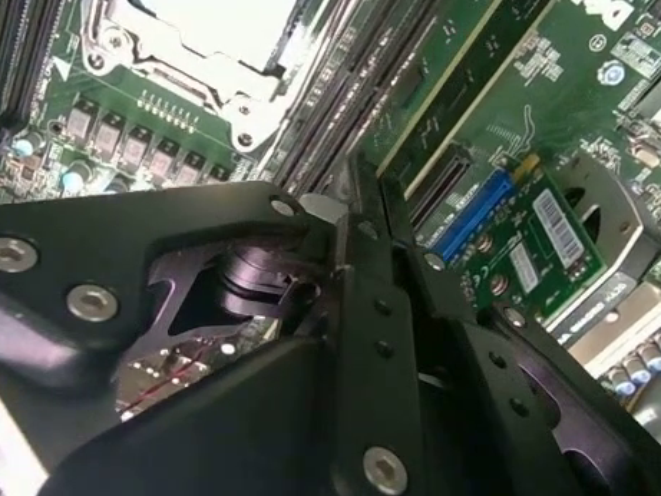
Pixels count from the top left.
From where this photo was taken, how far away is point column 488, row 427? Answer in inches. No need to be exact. 3 inches
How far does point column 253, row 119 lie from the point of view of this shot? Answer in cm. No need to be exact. 19 centimetres
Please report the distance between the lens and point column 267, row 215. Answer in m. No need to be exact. 0.11 metres
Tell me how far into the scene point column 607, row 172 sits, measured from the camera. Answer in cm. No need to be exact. 16 centimetres
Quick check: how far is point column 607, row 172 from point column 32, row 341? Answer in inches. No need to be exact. 6 inches
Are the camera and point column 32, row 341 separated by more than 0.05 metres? yes
